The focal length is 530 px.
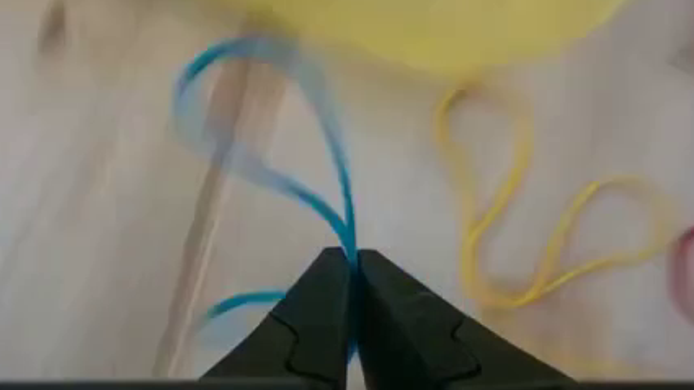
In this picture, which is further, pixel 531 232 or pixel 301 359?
pixel 531 232

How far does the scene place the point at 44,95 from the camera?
173 millimetres

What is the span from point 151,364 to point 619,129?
18.3 centimetres

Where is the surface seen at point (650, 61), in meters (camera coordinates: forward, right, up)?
(0.201, 0.111, 0.049)

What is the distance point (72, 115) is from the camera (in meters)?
0.174

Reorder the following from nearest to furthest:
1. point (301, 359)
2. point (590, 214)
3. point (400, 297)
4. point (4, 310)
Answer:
point (301, 359), point (400, 297), point (4, 310), point (590, 214)

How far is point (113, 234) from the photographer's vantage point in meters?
0.172

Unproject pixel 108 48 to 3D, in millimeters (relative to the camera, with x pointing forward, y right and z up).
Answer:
(177, -84, 51)

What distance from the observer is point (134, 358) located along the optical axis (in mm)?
170

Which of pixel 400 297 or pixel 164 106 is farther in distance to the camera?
pixel 164 106

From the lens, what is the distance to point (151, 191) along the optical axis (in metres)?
0.175

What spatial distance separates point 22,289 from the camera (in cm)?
16.7

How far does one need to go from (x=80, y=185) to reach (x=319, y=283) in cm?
12.2

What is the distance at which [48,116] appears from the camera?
0.566 ft

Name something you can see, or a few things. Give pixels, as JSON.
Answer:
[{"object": "blue rubber band", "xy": [266, 126]}]

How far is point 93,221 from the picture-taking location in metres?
0.172

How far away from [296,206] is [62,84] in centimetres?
9.1

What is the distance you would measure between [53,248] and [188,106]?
2.60 inches
